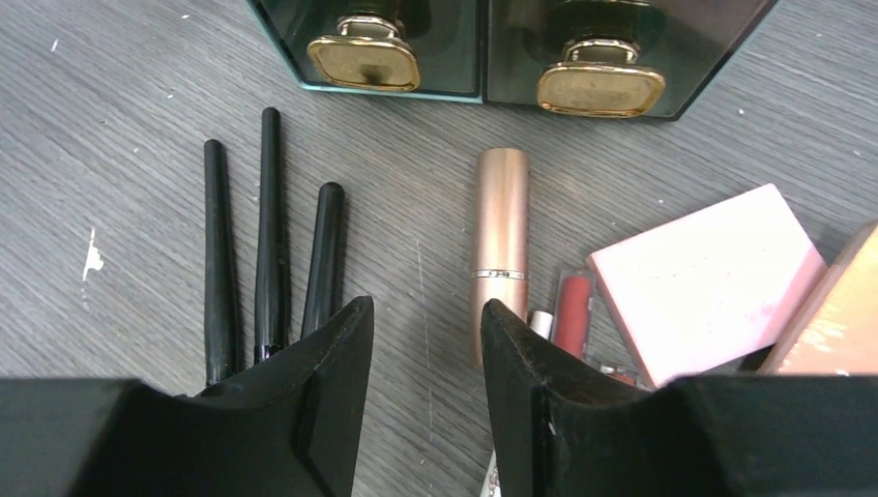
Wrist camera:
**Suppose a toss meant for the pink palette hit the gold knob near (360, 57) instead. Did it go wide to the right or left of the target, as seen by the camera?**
Left.

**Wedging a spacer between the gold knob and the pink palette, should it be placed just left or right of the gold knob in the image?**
Right.

